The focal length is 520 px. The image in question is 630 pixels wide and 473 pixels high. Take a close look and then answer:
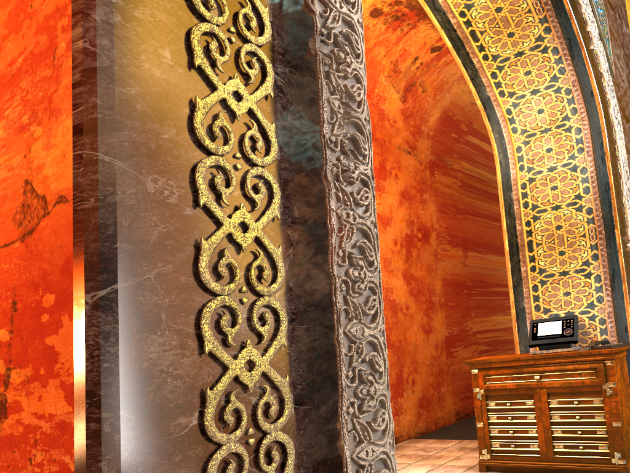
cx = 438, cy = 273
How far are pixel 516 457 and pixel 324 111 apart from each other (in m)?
4.00

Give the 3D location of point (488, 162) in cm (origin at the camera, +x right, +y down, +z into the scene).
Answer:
(86, -213, 1003)

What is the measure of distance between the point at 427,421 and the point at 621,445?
11.6 feet

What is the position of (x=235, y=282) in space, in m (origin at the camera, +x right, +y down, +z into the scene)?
(-0.50, 0.02, 1.27)

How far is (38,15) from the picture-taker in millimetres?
1198

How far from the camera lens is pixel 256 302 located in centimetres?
131

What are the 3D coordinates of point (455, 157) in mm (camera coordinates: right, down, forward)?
(210, -2009, 9027)

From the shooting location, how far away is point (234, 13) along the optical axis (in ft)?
4.58

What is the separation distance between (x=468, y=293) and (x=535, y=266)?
3.68m

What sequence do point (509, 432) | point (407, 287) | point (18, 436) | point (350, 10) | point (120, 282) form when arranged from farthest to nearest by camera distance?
point (407, 287) → point (509, 432) → point (350, 10) → point (18, 436) → point (120, 282)

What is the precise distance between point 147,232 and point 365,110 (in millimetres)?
781

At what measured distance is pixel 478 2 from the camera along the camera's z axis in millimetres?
4512

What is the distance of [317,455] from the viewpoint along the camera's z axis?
1.42 meters

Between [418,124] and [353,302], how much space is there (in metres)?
6.98

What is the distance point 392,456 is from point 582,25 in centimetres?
440

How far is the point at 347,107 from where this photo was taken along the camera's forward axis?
1588 mm

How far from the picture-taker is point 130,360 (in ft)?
3.45

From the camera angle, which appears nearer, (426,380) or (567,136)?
(567,136)

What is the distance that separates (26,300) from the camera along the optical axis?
45.3 inches

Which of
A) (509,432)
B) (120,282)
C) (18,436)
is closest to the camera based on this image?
(120,282)

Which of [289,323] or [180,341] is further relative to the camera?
[289,323]

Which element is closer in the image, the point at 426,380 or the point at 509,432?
the point at 509,432

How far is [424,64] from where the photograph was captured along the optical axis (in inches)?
292
